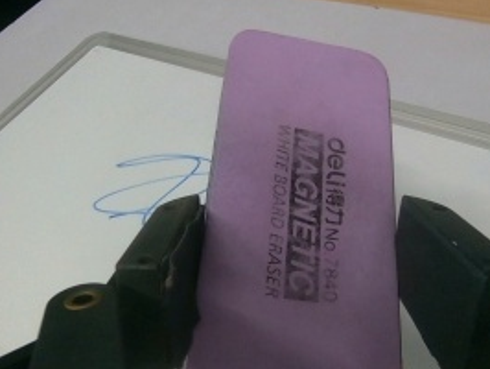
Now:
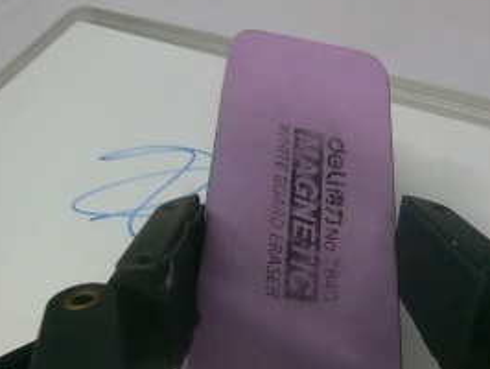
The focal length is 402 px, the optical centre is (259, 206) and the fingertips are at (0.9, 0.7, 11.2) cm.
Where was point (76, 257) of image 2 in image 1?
[95, 252]
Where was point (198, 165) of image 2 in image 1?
[202, 170]
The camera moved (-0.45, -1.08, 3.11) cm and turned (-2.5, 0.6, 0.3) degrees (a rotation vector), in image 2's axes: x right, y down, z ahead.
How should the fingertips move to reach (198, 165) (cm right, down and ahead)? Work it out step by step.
Same point in image 1: (202, 170)
Lens distortion: small, but the point shifts too little to triangulate reliably
Estimated depth ≈ 22.3 cm
Right of the camera = (x - centre x) × depth / focal length = (198 - 259) × 22.3 / 402 = -3.4 cm
Down from the camera = (y - centre y) × depth / focal length = (165 - 206) × 22.3 / 402 = -2.3 cm
Offset = (right, down, depth) - fingertips = (-3.4, -2.3, 22.3) - (0.9, 0.7, 11.2) = (-4.3, -3.0, 11.1) cm
If I closed now, would that point be between the fingertips? no
